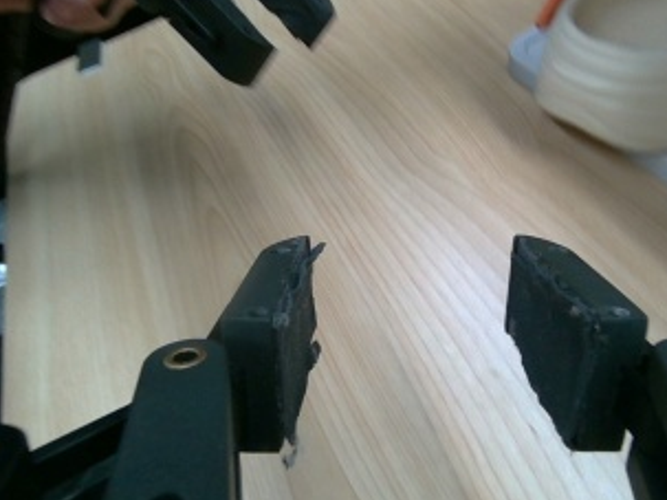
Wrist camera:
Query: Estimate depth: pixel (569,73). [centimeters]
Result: 20.4
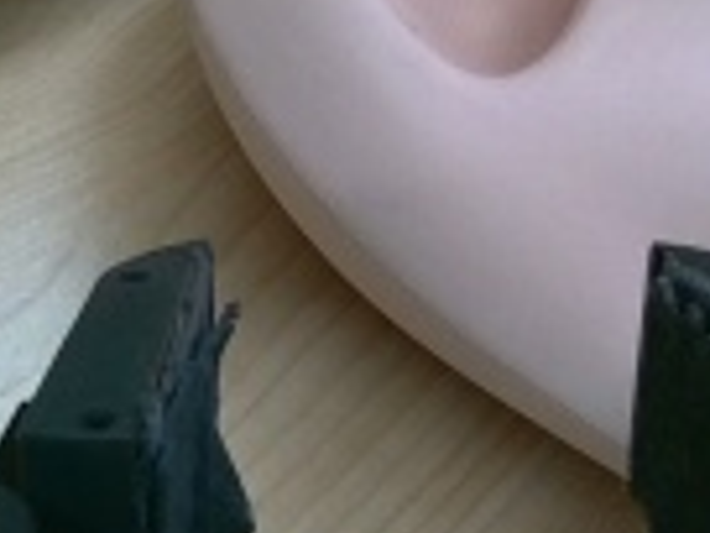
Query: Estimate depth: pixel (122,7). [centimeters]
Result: 20.9
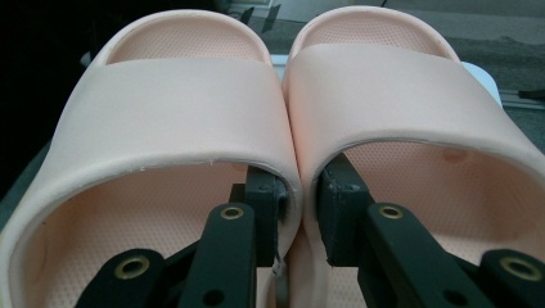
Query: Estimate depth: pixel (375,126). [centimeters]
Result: 8.0
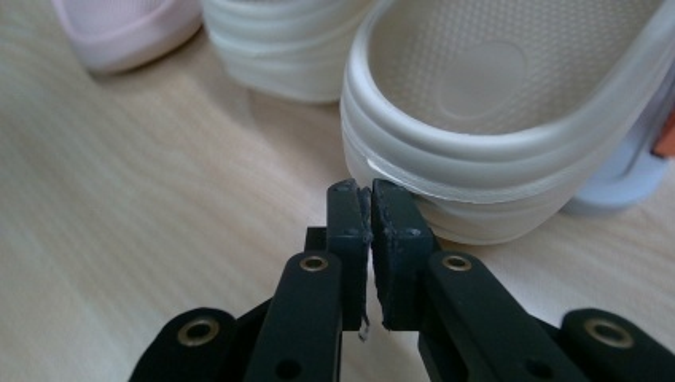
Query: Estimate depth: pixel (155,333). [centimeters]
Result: 14.0
